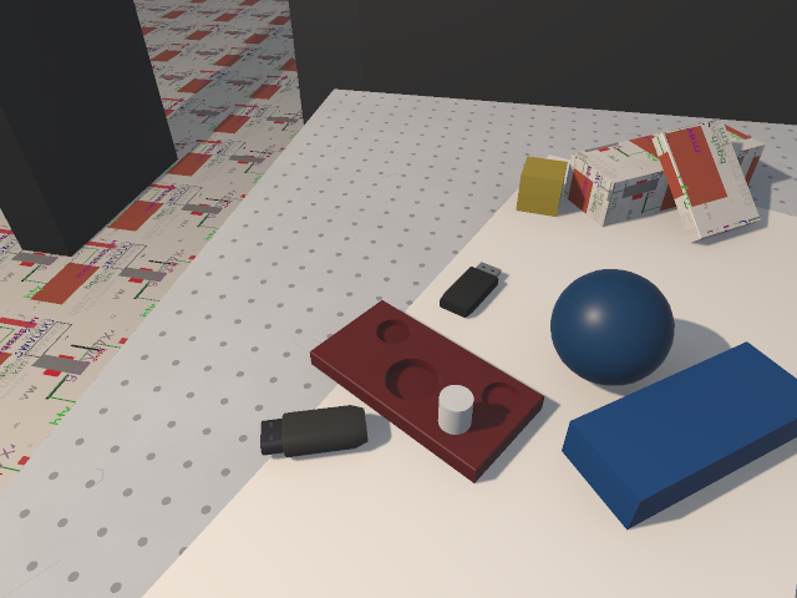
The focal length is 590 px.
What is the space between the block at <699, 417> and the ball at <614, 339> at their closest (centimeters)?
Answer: 0.5
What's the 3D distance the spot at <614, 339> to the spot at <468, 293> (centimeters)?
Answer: 9.9
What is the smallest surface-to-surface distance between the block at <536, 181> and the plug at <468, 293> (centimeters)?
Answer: 7.5
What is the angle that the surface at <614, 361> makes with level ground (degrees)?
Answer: 82
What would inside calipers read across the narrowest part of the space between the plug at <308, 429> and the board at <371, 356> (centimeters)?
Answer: 0.7
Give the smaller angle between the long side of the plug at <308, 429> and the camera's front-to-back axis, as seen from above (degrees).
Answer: 82
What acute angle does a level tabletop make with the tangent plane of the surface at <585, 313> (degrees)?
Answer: 49
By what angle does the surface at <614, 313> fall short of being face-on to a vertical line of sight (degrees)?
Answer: 36
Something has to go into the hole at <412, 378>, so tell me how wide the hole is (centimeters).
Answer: 2.7
